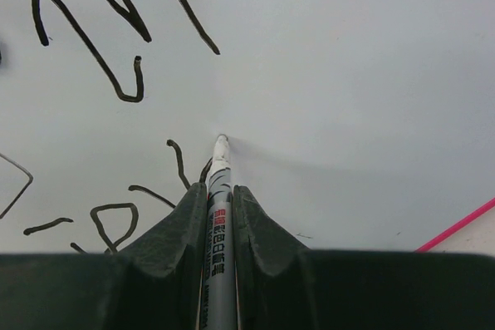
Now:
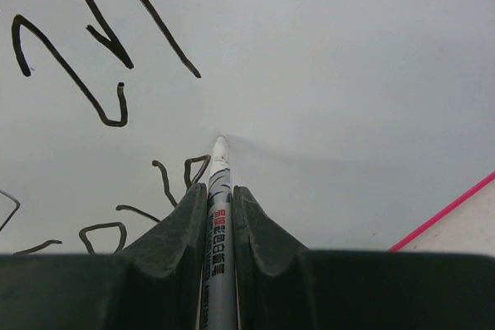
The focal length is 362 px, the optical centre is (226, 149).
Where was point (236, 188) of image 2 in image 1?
on the gripper
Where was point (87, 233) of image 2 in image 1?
[98, 213]
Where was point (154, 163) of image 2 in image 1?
[168, 142]
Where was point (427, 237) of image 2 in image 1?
[457, 241]
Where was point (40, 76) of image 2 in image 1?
[58, 46]
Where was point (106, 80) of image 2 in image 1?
[123, 53]
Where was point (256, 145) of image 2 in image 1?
[275, 128]
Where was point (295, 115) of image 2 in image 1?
[317, 98]
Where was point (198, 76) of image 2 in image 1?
[217, 52]
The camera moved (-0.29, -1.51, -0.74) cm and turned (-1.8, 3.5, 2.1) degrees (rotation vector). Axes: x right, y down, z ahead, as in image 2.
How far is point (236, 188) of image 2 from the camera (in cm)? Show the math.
Same point in image 1: it moves with the camera, so can't triangulate
Depth ≈ 13.8 cm
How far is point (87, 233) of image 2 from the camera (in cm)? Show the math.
Same point in image 1: (98, 213)
Lens distortion: small
Without the rotation = (98, 213) rotated by (1.8, -3.5, -2.1) degrees = (76, 208)
Shift in y = 208 - 233 = -25 px
Pixels from centre = 208 - 149 = 59 px
Depth = (focal length · move down - pixels from centre · move ahead) / shift = (362 · (-1.51) - 59 · (-0.74)) / (-25) = (-546.62 - (-43.66)) / (-25) = -502.96 / (-25) = 20.1 cm
